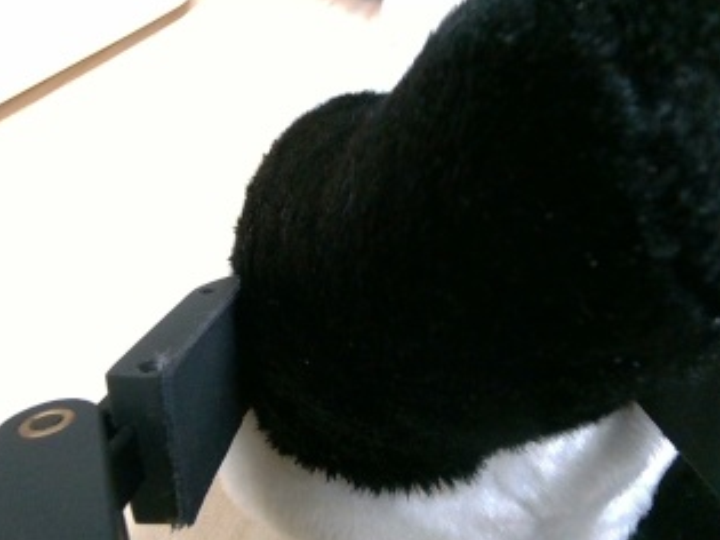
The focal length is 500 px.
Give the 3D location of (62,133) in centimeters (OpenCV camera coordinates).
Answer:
(-13.7, -6.3, 23.9)

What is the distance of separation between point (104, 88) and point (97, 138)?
0.036 metres

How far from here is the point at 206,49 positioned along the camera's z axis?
28.3cm

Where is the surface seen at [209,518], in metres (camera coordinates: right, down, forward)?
(-0.047, 0.077, 0.157)

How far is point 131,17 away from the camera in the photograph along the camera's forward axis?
0.869 ft

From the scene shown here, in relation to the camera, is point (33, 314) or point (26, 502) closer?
point (26, 502)

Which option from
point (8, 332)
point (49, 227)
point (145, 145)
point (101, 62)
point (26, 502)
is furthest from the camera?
point (101, 62)

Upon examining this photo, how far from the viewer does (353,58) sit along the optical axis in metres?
0.293

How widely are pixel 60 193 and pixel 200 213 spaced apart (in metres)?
0.059

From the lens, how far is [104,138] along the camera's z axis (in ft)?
0.788

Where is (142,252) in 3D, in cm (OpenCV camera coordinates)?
(-8.8, -0.7, 20.9)

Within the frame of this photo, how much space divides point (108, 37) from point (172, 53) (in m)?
0.031

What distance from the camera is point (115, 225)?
0.215 meters

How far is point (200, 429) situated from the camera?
76 mm

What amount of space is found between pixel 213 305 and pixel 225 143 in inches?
6.98

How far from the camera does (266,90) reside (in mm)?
270

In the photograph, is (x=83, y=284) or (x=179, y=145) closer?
(x=83, y=284)

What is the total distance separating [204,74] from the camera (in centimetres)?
27.2

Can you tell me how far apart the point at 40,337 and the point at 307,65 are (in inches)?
7.55

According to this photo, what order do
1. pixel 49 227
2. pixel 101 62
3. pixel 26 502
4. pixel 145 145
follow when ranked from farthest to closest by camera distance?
pixel 101 62 > pixel 145 145 > pixel 49 227 > pixel 26 502

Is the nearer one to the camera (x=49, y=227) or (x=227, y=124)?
(x=49, y=227)

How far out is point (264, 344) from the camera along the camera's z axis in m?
0.091

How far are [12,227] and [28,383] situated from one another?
2.75 inches
